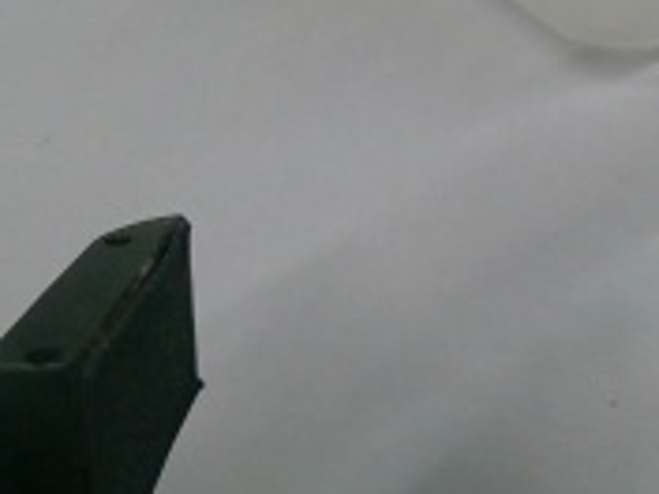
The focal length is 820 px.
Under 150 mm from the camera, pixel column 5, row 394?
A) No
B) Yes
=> B
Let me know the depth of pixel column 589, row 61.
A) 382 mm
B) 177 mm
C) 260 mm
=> B
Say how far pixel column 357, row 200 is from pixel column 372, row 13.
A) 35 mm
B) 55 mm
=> B
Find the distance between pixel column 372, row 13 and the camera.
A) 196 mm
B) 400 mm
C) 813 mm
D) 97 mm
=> A
